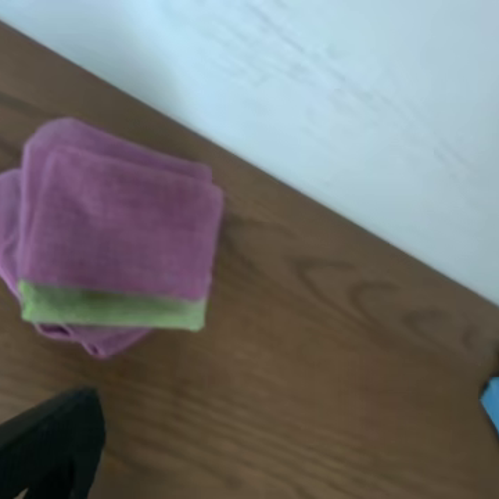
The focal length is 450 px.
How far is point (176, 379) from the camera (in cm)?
41.9
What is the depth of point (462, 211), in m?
0.642
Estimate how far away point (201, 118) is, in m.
0.529
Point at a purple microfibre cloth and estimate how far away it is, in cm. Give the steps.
Position in the image: (121, 216)
Endpoints: (105, 292), (126, 160)
Size in the image = sqrt((126 - 105)**2 + (292 - 160)**2) = 134 px
True size ~ 10.1 cm
Depth = focal length * true size / size in the image = 450 * 10.1 / 134 = 33.9 cm
